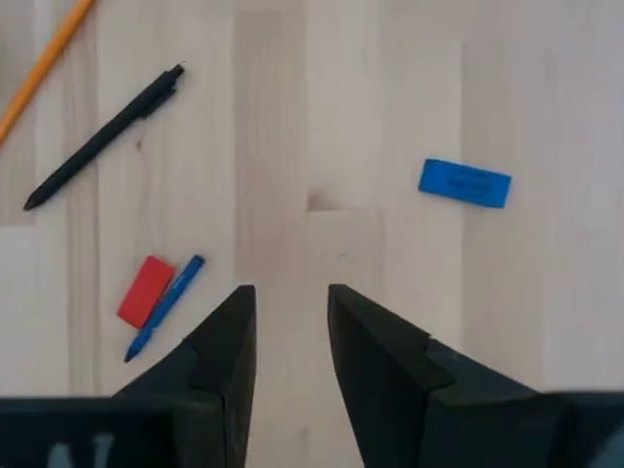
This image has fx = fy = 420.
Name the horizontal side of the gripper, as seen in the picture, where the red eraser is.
left
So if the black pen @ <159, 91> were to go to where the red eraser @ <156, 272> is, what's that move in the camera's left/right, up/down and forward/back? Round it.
0 cm to the left, 12 cm down, 0 cm forward
